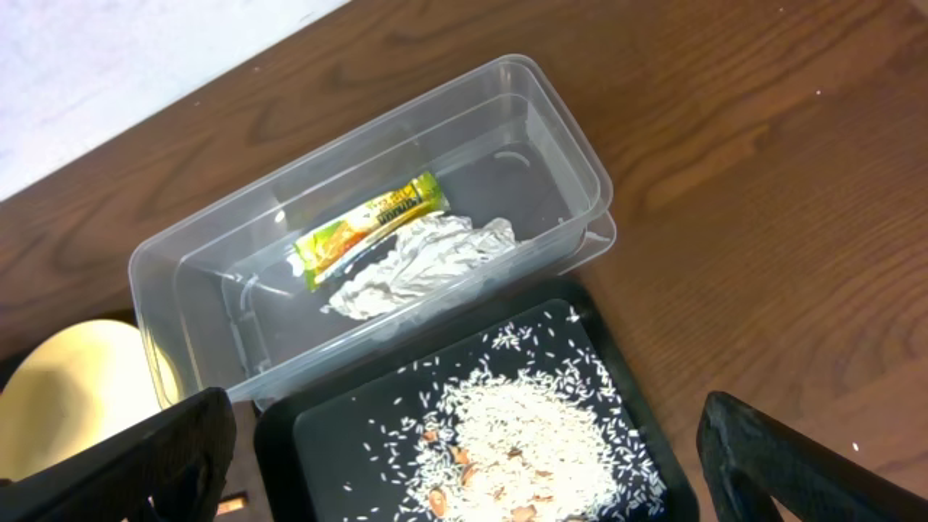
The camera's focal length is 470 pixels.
the black tray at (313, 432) offset left or right of the jaws - Left by 0.118 meters
Hand cam up/down from the gripper's centerline for the black tray - Down
axial distance tip to the black tray - 0.211 meters
